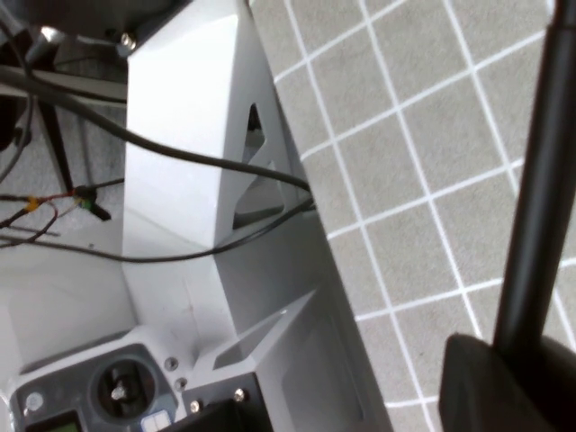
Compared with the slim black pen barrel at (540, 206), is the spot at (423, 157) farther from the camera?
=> Yes
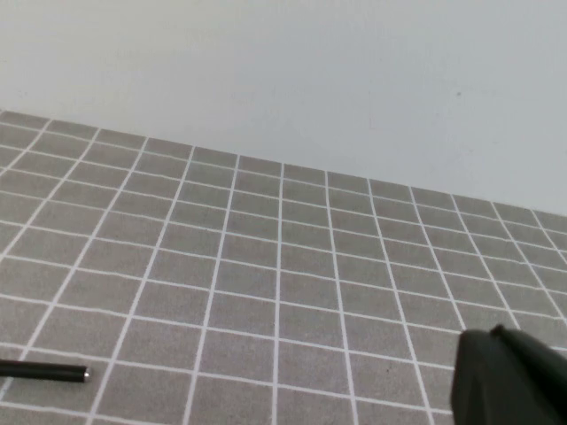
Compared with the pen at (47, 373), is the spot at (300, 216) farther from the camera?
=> Yes
